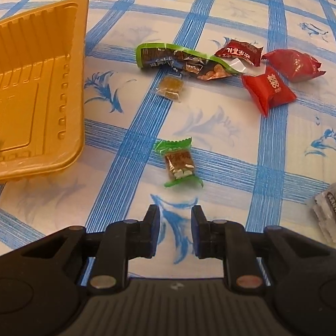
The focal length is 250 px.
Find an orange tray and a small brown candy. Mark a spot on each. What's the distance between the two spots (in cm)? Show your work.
Orange tray: pixel (76, 78), depth ~ 16.6 cm
Small brown candy: pixel (169, 86), depth ~ 23.5 cm
Difference across the image ~ 6.7 cm
Depth difference = 23.5 - 16.6 = 6.9 cm
Distance = sqrt(difference across the image**2 + depth difference**2) = sqrt(6.7**2 + 6.9**2) = 9.6 cm
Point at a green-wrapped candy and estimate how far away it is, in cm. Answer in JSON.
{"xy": [178, 162], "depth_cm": 19.6}
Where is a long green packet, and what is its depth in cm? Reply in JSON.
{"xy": [179, 59], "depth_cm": 23.7}
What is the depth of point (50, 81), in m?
0.250
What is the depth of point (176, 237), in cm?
17.8
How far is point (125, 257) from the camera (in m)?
0.073
